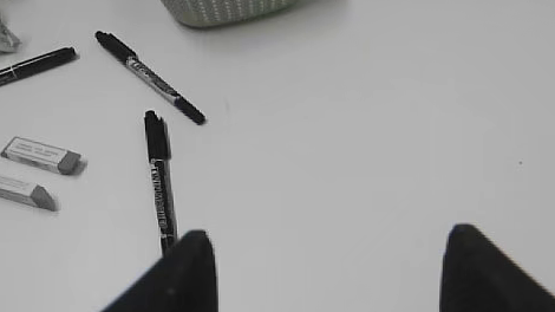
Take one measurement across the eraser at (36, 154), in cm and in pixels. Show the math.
Real size: about 5.6 cm
Edge pixels: (6, 146), (77, 165)
Size in the image = sqrt((77 - 6)^2 + (165 - 146)^2) = 73 px
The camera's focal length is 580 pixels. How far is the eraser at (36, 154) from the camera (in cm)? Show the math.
Distance = focal length * real size / size in the image = 580 * 5.6 / 73 = 44.5 cm
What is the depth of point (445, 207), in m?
0.40
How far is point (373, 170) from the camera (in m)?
0.42
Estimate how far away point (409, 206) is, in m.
0.40
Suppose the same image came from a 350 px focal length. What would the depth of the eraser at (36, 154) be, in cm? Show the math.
Distance = focal length * real size / size in the image = 350 * 5.6 / 73 = 26.8 cm
